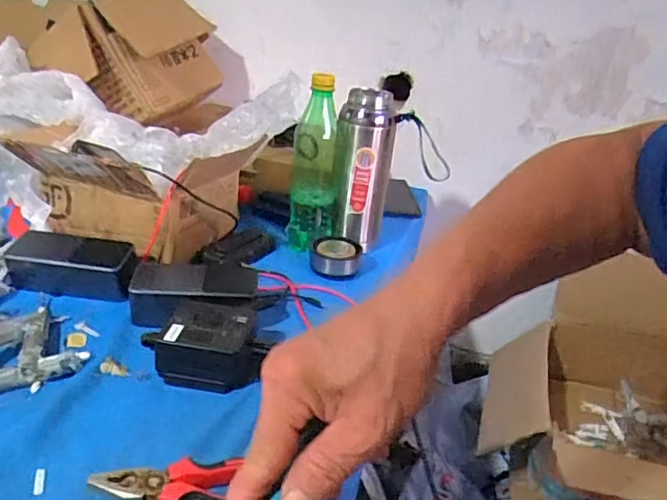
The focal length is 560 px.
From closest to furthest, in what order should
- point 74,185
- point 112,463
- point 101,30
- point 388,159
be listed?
point 112,463
point 74,185
point 388,159
point 101,30

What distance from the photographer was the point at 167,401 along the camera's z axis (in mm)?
503

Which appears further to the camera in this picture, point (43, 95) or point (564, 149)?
point (43, 95)

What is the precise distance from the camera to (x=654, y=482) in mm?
735

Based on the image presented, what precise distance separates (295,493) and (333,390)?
5.1 cm

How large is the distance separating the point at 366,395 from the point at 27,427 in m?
0.337

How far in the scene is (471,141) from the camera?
3.488ft

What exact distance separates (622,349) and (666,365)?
0.279 ft

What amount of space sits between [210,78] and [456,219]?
0.528 metres

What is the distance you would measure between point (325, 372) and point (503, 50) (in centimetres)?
85.4

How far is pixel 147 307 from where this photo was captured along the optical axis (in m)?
0.576

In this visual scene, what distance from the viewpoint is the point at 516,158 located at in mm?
1074

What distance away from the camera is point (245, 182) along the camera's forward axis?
86.4 centimetres

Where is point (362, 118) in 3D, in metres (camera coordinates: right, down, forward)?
(0.037, -0.168, 0.724)

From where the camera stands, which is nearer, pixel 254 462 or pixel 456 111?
pixel 254 462

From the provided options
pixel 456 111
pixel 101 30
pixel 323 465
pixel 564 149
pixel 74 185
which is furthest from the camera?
pixel 456 111

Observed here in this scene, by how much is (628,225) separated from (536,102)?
27.97 inches

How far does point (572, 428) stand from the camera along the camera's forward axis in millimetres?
997

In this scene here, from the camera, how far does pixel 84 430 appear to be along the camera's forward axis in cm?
46.3

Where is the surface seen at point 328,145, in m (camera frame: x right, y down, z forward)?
(-0.007, -0.147, 0.796)

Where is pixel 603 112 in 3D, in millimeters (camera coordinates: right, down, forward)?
(497, -254, 1031)

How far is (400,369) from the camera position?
26.5 cm

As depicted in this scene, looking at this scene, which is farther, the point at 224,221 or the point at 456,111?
the point at 456,111
